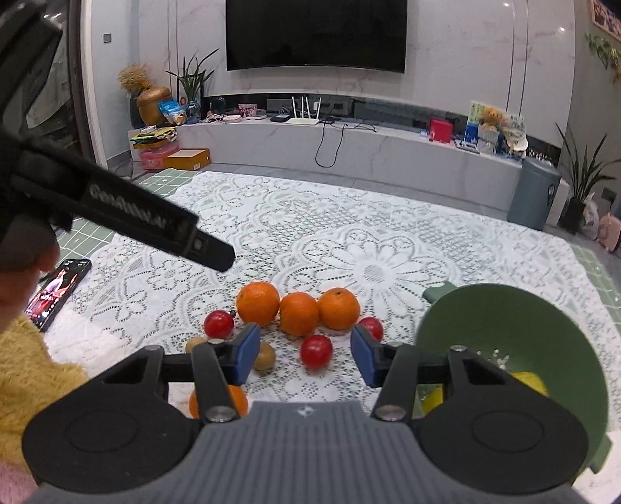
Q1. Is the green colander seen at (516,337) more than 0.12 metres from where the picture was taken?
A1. Yes.

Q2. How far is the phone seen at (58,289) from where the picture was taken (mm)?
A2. Around 319 millimetres.

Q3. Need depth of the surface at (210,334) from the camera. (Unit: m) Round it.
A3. Around 0.28 metres.

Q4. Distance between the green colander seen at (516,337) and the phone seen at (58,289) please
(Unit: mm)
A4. Around 600 millimetres.

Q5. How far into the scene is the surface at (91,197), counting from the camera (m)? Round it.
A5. Around 0.08 metres.

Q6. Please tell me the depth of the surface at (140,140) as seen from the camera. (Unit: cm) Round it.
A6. Around 188 centimetres.

